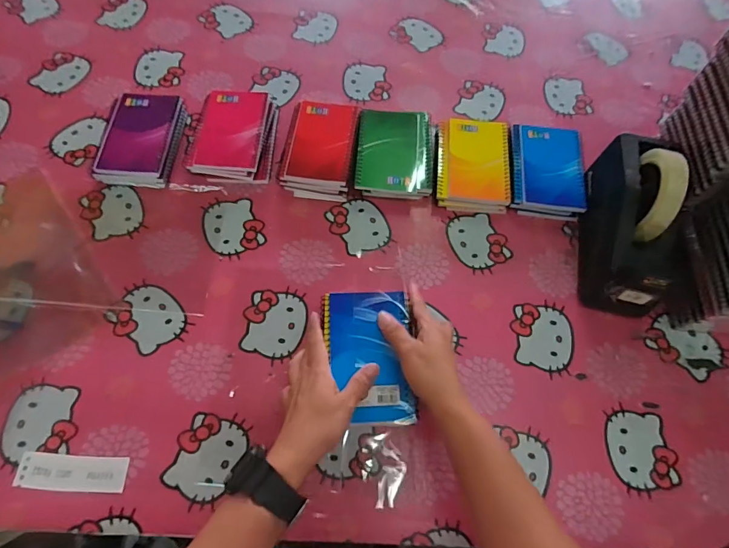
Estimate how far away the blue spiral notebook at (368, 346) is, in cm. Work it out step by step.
Opposite edges: (366, 292), (373, 425)
True size ≈ 13.5 cm
Size in pixels = sqrt((373 - 366)^2 + (425 - 292)^2) = 133 px
Focal length ≈ 410 px
Distance from the camera = focal length * true size / size in pixels = 410 * 13.5 / 133 = 41.6 cm
